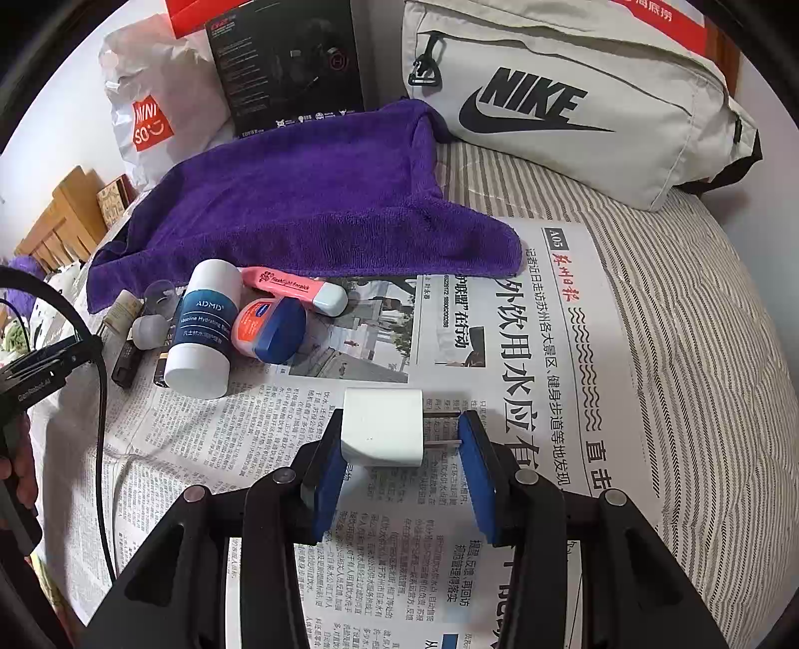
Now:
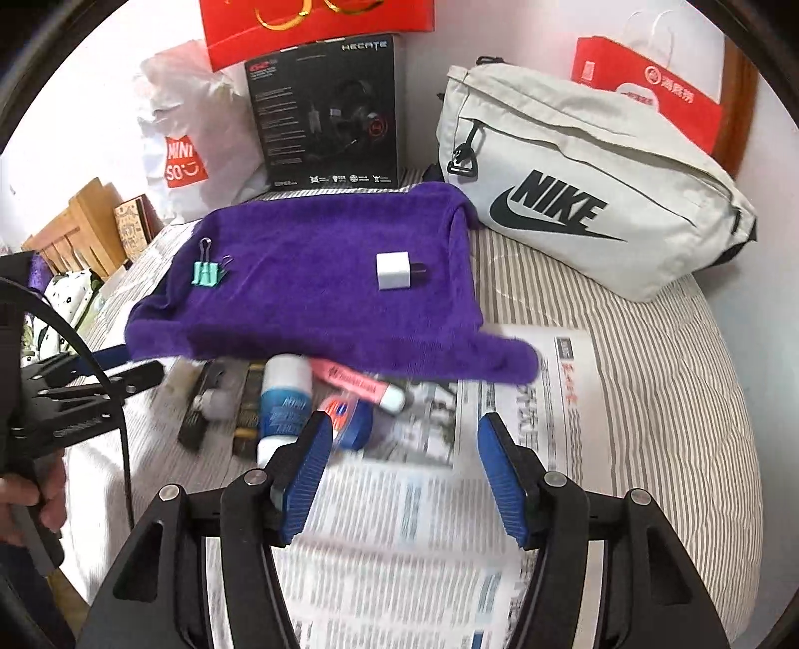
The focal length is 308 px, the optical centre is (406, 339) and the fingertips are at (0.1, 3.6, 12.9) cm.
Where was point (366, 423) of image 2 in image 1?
[290, 324]
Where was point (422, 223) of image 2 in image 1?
[384, 138]
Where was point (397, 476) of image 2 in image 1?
[331, 395]
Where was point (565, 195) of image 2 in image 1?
[538, 88]
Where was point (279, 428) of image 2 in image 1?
[189, 332]
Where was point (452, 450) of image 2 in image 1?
[407, 357]
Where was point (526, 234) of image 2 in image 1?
[502, 138]
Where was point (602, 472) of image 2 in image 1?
[625, 390]
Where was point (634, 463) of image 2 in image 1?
[666, 382]
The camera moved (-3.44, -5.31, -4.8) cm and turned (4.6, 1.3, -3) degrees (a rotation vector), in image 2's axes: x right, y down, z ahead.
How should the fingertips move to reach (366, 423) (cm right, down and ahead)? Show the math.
Same point in image 1: (290, 324)
Lens distortion: small
With the camera's turn undone = (290, 324) rotated by (-4.6, -1.3, 3) degrees = (282, 342)
Parallax in x = 282 − 366 = -84 px
Pixels from centre = 282 − 406 = -124 px
Depth = (focal length × move right − pixels from centre × move ahead) ÷ parallax = (308 × (-3.44) − (-124) × (-4.8)) ÷ (-84) = (-1059.52 − 595.2) ÷ (-84) = -1654.72 ÷ (-84) = 19.7 cm
Right of the camera ≈ -2.7 cm
Down from the camera ≈ 5.6 cm
Offset = (right, down, depth) − fingertips = (-2.7, 5.6, 19.7) − (0.1, 3.6, 12.9) = (-2.8, 2.0, 6.8) cm
Would closing now pinch that exact spot? no
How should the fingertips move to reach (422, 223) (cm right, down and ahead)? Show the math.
Same point in image 1: (384, 138)
Lens distortion: too large to triangulate
Estimated depth ≈ 33.0 cm
Right of the camera ≈ 1.8 cm
Down from the camera ≈ -13.0 cm
Offset = (right, down, depth) − fingertips = (1.8, -13.0, 33.0) − (0.1, 3.6, 12.9) = (1.7, -16.6, 20.1) cm
Would closing now pinch that exact spot? no
